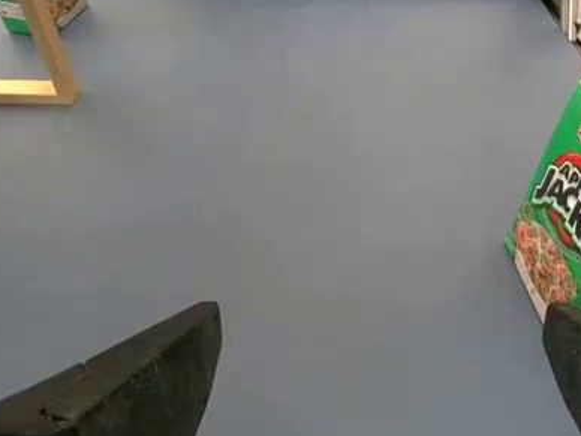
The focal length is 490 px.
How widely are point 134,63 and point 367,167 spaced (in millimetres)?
235

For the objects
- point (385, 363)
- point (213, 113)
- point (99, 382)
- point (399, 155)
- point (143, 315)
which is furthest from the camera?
point (213, 113)

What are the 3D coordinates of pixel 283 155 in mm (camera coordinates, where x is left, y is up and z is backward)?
(4, 47, -368)

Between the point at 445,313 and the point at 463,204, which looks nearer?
the point at 445,313

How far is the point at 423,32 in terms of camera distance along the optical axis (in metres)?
0.502

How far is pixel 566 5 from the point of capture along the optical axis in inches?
20.10

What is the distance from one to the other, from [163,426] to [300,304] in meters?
0.202

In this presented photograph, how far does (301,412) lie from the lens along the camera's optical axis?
237mm

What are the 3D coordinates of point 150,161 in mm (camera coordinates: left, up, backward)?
(99, 40, -362)

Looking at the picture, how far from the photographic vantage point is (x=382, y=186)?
13.61 inches

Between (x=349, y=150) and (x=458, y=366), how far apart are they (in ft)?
0.604

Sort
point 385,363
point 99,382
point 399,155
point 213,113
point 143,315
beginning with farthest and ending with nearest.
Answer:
point 213,113, point 399,155, point 143,315, point 385,363, point 99,382

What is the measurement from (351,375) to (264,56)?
31.9cm

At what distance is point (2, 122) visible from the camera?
391 mm

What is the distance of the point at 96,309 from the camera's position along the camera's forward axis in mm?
280

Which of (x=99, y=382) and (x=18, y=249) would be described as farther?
(x=18, y=249)

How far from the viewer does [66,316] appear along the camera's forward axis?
0.276 meters

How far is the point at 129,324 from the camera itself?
0.895 ft

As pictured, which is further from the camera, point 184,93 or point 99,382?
point 184,93

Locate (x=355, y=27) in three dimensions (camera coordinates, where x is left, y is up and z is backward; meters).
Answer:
(-0.068, 0.196, -0.502)

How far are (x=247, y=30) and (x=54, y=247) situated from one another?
0.291 metres

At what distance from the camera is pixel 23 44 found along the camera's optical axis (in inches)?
18.34

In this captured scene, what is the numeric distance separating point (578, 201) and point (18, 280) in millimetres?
307
